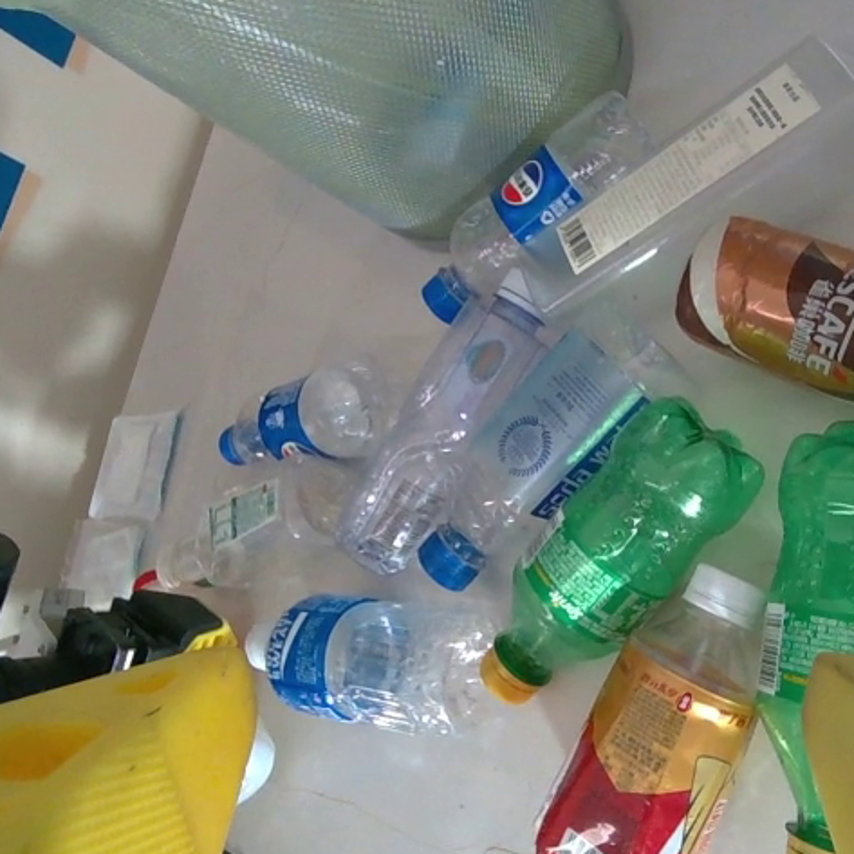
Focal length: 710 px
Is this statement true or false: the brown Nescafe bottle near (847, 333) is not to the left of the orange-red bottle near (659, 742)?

true

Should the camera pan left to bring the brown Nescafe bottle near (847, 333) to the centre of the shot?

no

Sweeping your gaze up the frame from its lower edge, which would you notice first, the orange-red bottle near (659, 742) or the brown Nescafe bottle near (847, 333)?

the orange-red bottle

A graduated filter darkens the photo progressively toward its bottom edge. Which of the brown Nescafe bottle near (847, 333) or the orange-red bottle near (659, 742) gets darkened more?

the orange-red bottle

